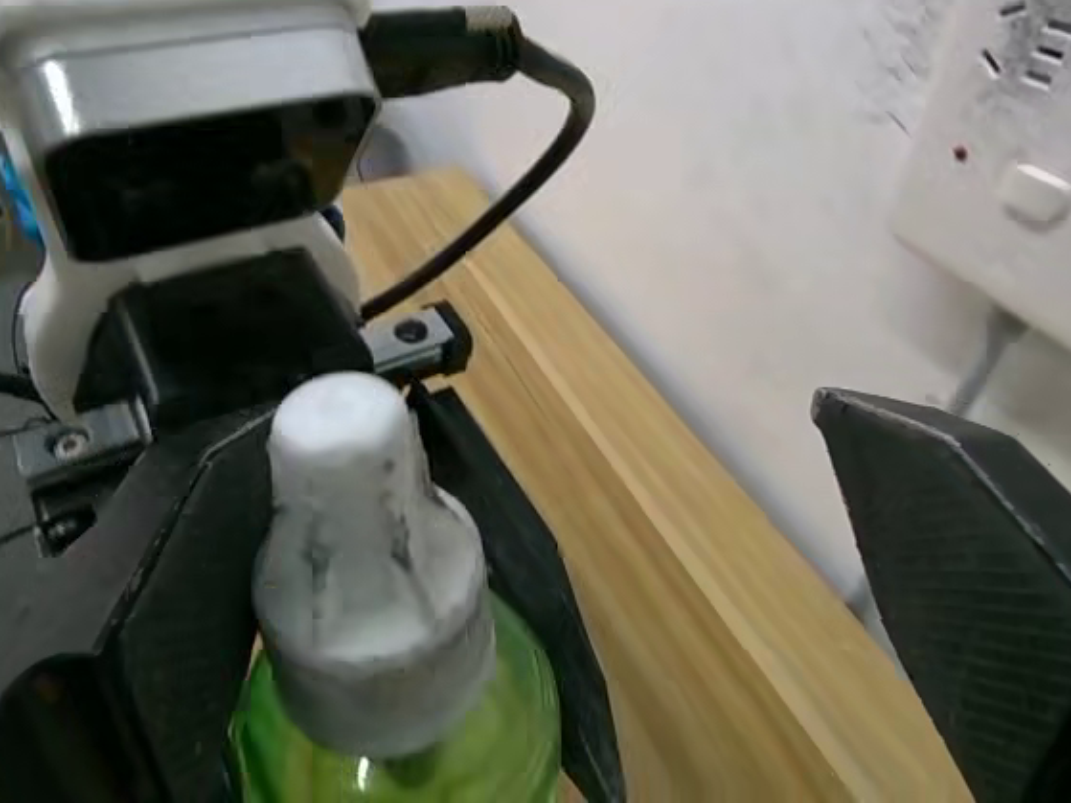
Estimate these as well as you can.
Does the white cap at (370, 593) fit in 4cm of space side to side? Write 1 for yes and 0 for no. 1
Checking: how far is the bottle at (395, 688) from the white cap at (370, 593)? 1.1cm
